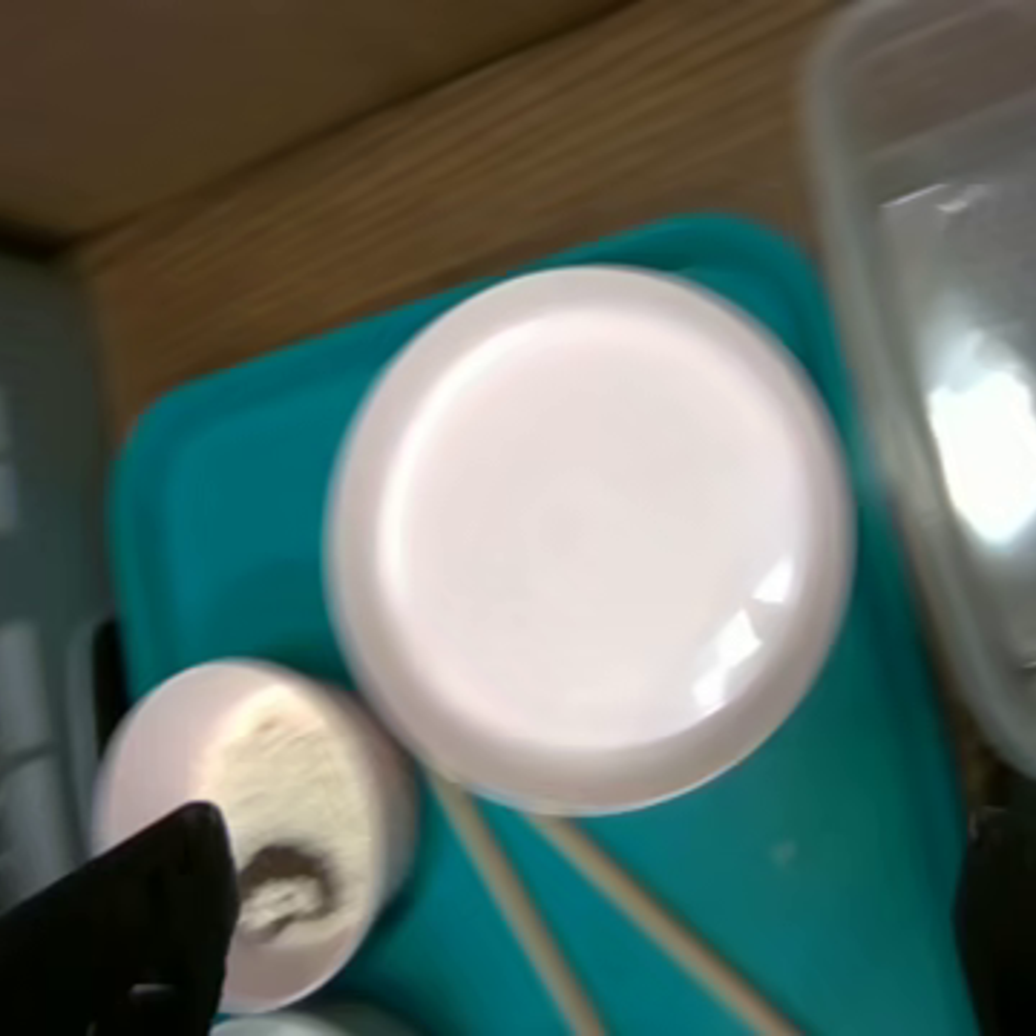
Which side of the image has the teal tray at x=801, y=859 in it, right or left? Right
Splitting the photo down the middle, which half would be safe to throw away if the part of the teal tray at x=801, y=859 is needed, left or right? Left
